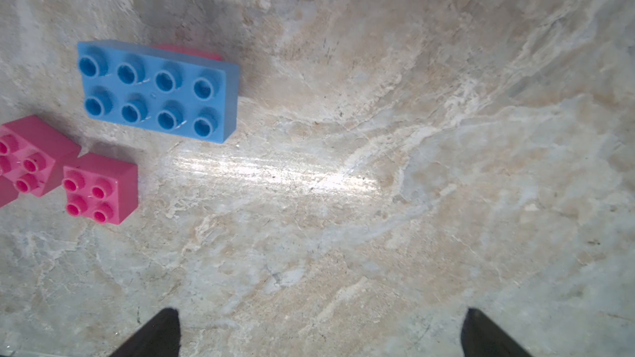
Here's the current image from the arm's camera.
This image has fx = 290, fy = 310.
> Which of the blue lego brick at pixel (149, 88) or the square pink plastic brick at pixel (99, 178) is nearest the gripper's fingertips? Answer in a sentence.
That would be the blue lego brick.
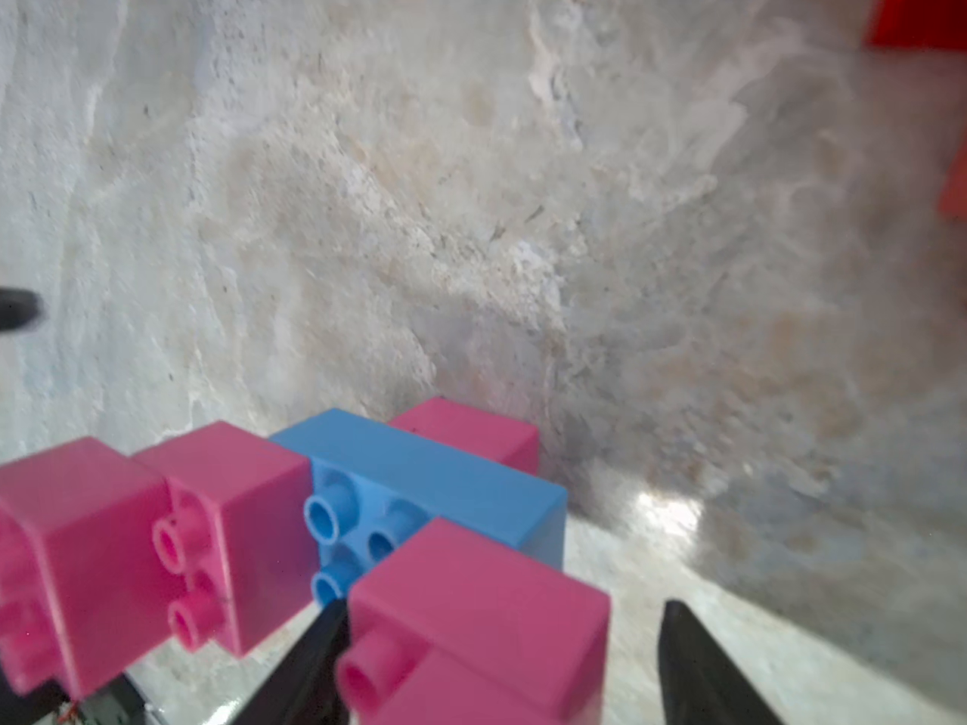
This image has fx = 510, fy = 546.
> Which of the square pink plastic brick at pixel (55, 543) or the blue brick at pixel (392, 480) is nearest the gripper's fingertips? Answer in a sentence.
That would be the blue brick.
